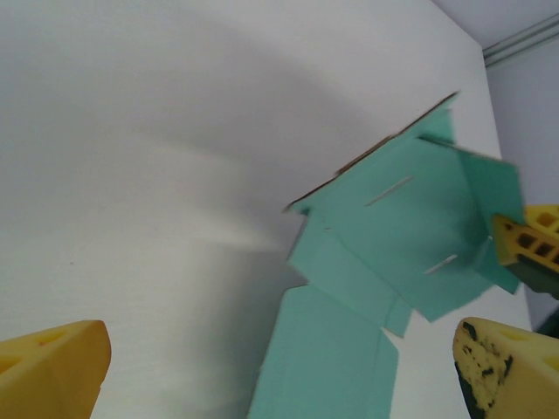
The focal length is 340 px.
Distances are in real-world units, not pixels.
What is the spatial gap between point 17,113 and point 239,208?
5.67 inches

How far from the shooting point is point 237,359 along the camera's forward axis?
0.235 m

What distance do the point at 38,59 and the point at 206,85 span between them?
106 millimetres

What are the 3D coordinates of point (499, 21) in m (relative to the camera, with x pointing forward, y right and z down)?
(0.656, 0.431, -0.364)

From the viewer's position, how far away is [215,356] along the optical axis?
22.5cm

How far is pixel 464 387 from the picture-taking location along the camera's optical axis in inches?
3.50

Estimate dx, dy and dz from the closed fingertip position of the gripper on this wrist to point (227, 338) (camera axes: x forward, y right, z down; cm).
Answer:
(14.0, -3.5, 5.3)

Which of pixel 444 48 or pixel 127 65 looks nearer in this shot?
pixel 127 65

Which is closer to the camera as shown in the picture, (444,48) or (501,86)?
(444,48)

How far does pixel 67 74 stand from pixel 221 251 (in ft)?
0.471

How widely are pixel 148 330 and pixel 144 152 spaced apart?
0.110 metres

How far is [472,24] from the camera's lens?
65.9 cm

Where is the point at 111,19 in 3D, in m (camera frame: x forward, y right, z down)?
(0.221, -0.108, -0.124)

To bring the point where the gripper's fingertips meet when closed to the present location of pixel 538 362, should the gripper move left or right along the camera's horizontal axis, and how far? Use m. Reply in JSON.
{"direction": "right", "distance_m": 0.049}

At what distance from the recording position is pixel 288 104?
0.311 metres

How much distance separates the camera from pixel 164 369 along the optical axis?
0.203 metres

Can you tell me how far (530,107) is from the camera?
0.685 metres

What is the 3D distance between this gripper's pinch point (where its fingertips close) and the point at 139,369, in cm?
14.2

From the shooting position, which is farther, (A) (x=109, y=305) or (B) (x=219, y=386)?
(B) (x=219, y=386)

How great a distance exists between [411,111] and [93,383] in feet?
1.554

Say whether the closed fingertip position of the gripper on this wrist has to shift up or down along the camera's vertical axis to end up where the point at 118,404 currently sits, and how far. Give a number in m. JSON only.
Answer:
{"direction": "down", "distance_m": 0.072}

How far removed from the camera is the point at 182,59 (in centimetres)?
24.9

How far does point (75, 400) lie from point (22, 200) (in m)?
0.135

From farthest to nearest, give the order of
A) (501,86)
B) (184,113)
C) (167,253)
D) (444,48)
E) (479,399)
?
1. (501,86)
2. (444,48)
3. (184,113)
4. (167,253)
5. (479,399)

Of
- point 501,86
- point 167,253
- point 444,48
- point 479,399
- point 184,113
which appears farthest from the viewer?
point 501,86

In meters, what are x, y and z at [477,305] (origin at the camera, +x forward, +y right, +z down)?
(0.484, 0.286, 0.137)

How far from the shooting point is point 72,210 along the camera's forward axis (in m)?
0.188
